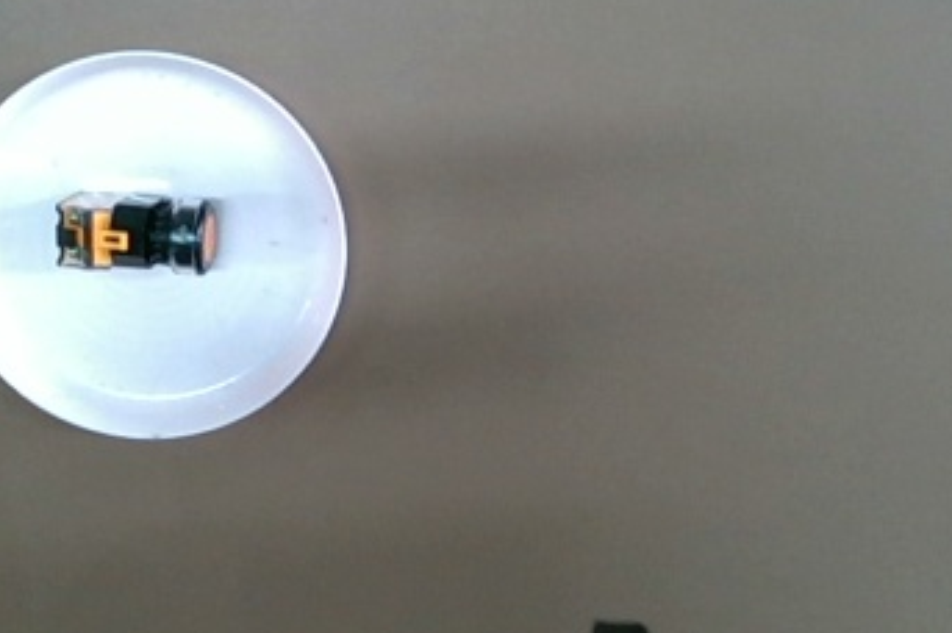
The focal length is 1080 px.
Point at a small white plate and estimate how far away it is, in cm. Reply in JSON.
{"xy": [131, 351], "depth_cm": 52.5}
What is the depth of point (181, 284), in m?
0.519
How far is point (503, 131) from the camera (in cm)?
51.4
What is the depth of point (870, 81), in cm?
51.9
